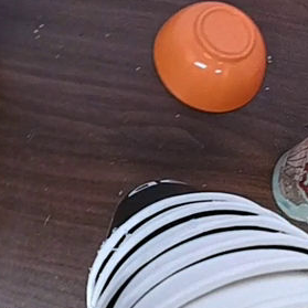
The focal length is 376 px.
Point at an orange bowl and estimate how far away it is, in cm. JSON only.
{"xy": [210, 55], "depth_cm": 31.6}
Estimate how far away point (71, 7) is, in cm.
38.4
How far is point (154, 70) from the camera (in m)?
0.367
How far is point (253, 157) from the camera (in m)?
0.345
